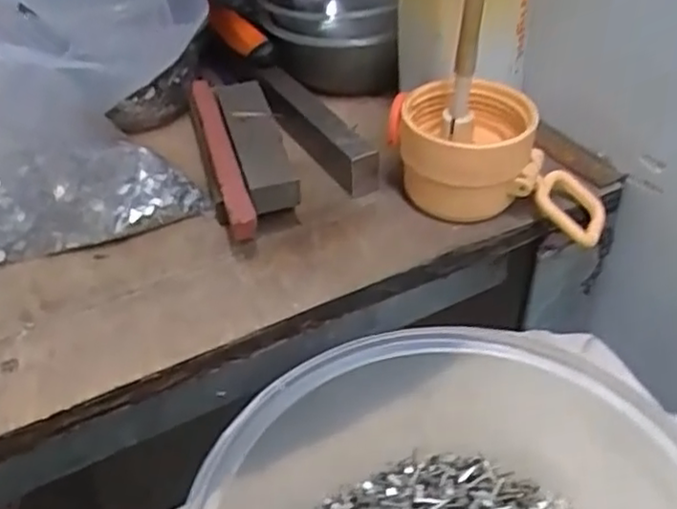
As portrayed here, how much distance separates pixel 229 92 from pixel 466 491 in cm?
26.1

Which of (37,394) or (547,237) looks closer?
(37,394)

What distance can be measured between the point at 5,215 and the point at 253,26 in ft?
0.60

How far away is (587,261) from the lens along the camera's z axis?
14.57 inches

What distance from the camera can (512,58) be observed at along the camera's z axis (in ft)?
1.15

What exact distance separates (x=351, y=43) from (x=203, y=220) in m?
0.14

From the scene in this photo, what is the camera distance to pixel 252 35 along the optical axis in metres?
0.43

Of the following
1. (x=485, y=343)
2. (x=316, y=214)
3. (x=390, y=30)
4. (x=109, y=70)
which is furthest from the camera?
(x=390, y=30)

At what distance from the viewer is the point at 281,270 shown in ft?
1.07

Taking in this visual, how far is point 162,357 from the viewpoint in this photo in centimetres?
28.4

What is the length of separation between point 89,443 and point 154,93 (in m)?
0.21

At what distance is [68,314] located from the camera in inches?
12.00

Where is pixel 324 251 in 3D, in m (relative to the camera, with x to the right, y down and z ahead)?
(-0.007, -0.002, 0.335)

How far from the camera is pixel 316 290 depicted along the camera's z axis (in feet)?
1.02

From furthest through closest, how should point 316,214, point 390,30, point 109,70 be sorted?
point 390,30 > point 316,214 > point 109,70

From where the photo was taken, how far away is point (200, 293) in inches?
12.27

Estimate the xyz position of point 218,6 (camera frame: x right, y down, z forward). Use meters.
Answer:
(-0.069, -0.143, 0.395)

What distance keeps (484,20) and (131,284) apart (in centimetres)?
19.9

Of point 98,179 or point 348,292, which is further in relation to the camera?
point 98,179

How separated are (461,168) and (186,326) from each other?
0.14m

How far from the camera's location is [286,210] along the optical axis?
34.2cm

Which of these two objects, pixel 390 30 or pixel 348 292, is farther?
pixel 390 30

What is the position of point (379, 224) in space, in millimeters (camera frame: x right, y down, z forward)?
(20, -15, 343)
